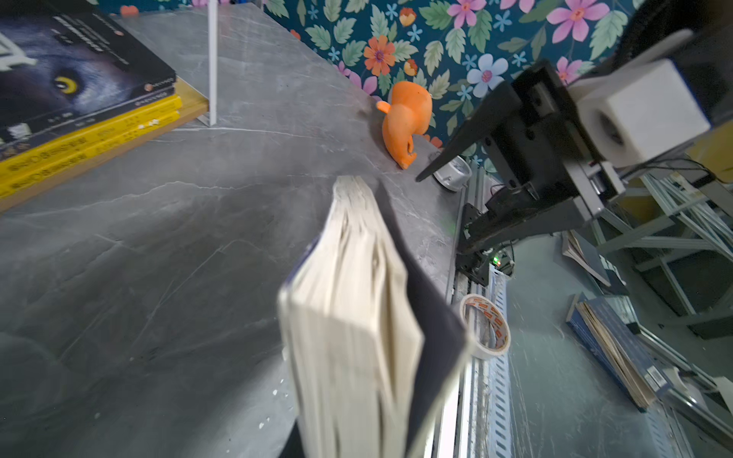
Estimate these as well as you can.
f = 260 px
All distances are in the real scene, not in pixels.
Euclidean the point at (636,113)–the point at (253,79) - 563 mm
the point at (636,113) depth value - 103 mm
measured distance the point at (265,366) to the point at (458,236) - 430 mm
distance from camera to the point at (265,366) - 270 mm
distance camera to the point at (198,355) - 250 mm
